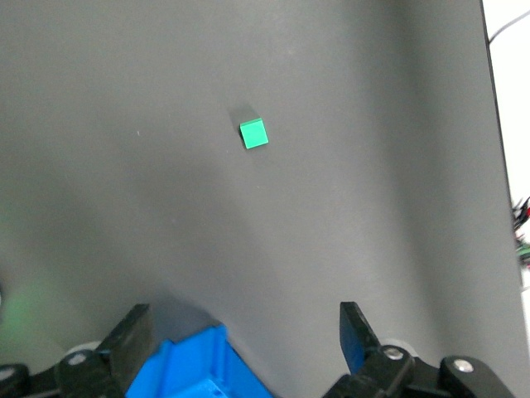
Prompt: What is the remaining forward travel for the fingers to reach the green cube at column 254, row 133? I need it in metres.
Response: Approximately 0.340m

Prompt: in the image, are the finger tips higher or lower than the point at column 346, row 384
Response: Higher

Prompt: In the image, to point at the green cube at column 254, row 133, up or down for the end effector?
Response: Up

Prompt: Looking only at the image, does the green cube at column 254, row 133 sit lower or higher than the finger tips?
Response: Higher

